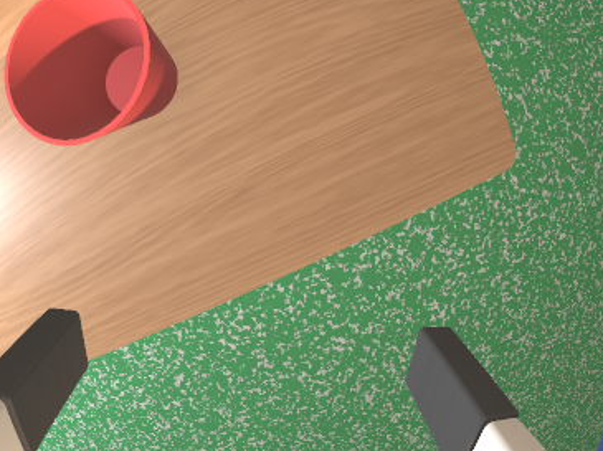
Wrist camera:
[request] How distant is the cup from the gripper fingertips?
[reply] approximately 0.242 m
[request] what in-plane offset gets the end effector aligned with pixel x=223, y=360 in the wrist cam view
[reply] left: 0.029 m / down: 0.156 m
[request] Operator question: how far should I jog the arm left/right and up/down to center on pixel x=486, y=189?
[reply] right: 0.197 m / up: 0.012 m
